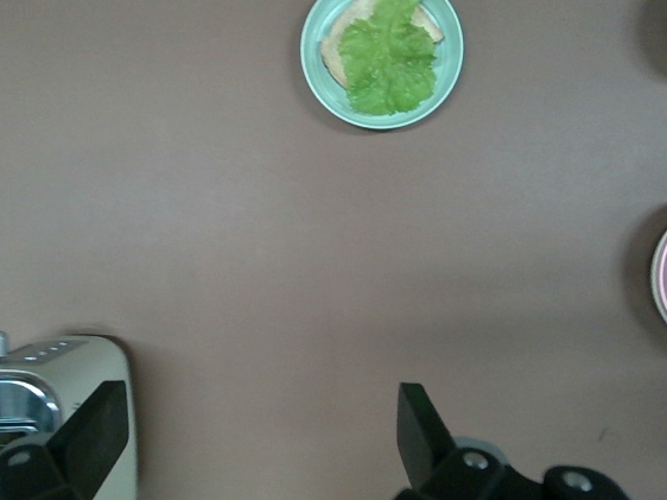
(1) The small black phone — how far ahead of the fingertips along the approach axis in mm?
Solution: Not visible
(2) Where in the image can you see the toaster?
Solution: (x=26, y=399)
